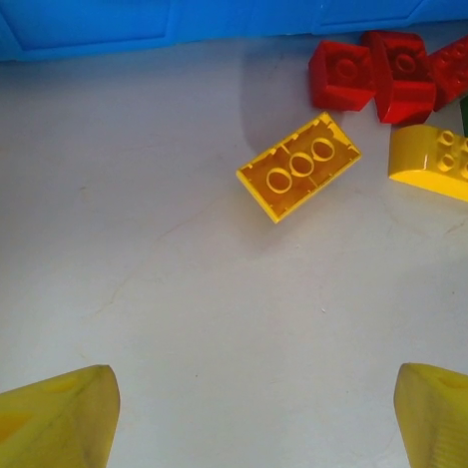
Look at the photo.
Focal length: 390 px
To bring the red lego at pixel x=465, y=62 horizontally closer to the yellow brick at pixel x=283, y=177, is moving it rightward in the image the wrong way? Answer in JSON.
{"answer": "yes"}
Would a rightward swipe starting at the red lego at pixel x=465, y=62, as seen by the camera, head toward the yellow brick at pixel x=283, y=177? Answer in JSON.
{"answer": "no"}
